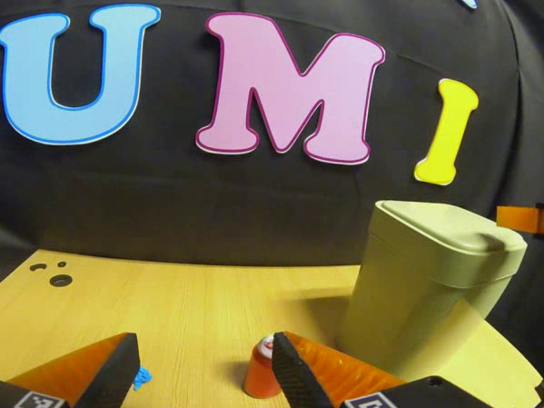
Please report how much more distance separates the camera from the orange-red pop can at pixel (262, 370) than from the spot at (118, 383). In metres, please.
About 0.212 metres

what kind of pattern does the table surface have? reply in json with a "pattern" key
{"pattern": "light wood grain"}

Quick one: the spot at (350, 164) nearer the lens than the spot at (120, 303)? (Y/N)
N

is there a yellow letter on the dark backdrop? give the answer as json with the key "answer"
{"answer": "yes"}

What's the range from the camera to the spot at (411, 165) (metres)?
About 0.629 metres

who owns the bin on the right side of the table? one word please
unknown

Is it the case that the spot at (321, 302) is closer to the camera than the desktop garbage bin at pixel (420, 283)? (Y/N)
N

